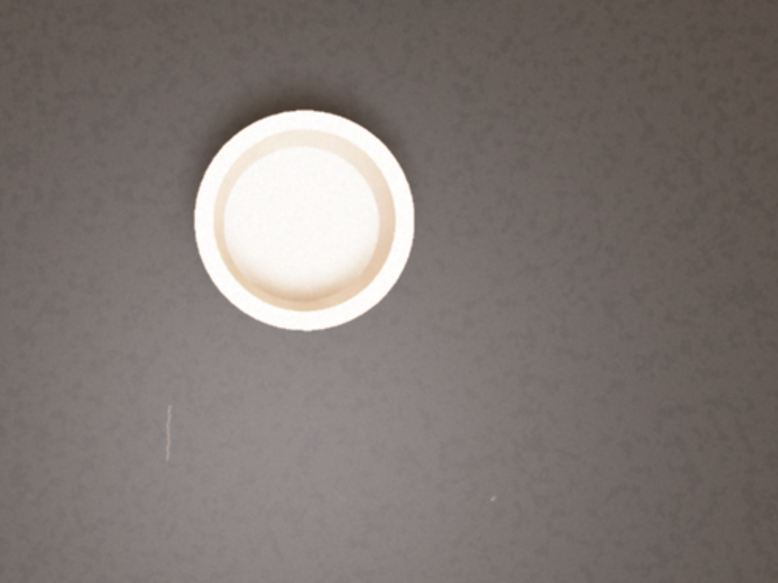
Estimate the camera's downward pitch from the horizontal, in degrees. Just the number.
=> 85
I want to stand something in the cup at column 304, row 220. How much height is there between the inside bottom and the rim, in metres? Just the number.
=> 0.028
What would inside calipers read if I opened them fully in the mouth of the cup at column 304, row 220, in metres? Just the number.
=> 0.039
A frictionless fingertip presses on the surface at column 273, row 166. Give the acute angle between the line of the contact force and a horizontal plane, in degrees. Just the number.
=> 90
